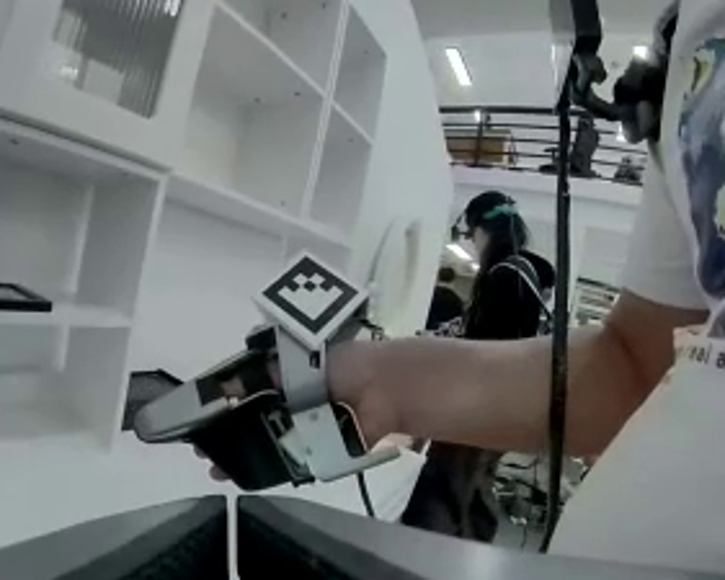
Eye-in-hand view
What's the distance between the spot at column 344, row 287 and the spot at column 248, row 1 in mm? Roughly is fine.
996
From the viewpoint of this shot, is the spot at column 509, row 406 under 500 millimetres away? Reply YES or NO.
YES
Tell me by how much the spot at column 460, row 117 is farther from the camera than the spot at column 532, row 395. Measure in mm. Roughly is fine.
4446
between the spot at column 344, row 287 and the spot at column 39, row 228 which is further from camera
spot at column 39, row 228
